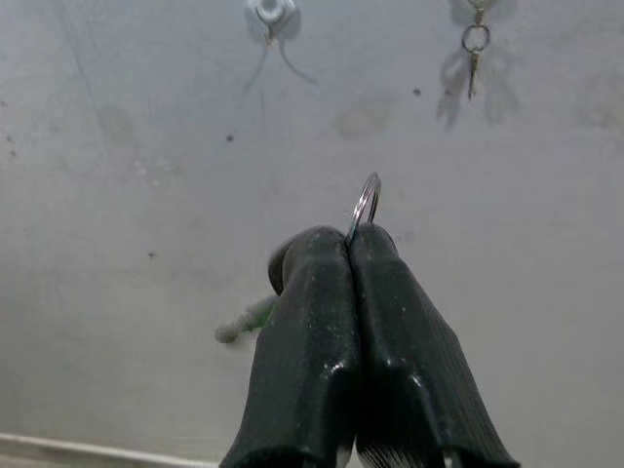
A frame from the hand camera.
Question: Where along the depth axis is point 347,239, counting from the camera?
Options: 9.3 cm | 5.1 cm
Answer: 9.3 cm

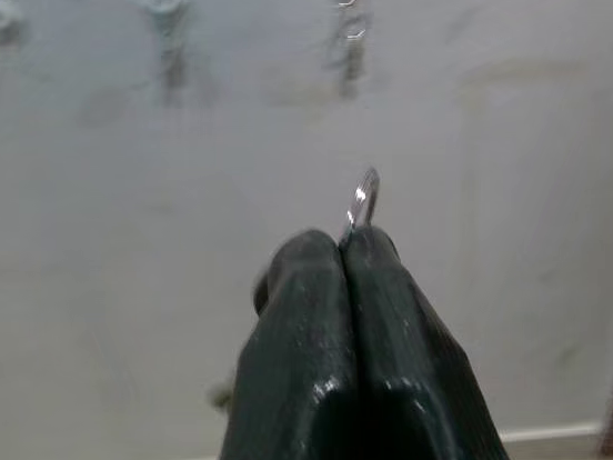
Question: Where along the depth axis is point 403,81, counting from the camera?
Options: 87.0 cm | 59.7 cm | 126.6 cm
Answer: 59.7 cm

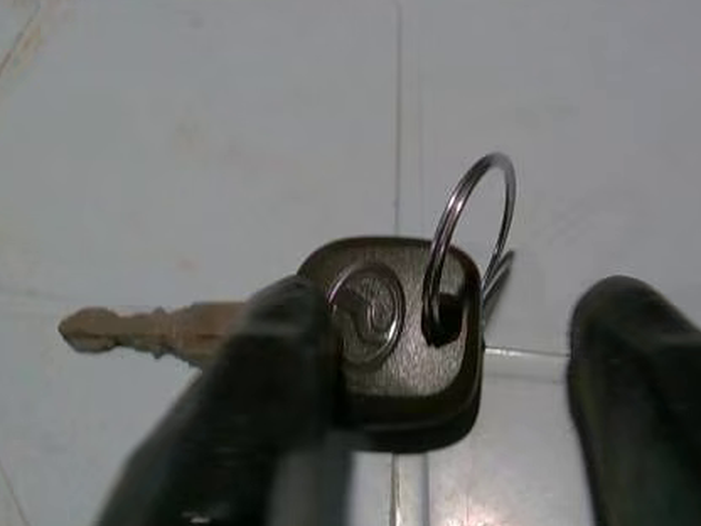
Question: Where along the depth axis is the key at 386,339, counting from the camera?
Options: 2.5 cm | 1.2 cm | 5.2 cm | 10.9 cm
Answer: 10.9 cm

